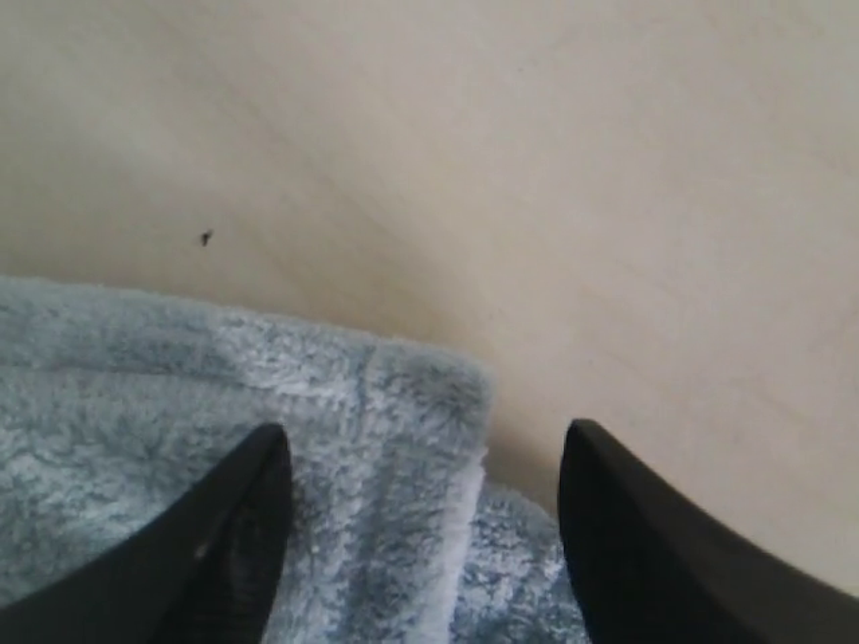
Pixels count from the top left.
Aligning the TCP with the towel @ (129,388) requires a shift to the left.
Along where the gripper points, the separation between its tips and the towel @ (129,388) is 0.8 centimeters.
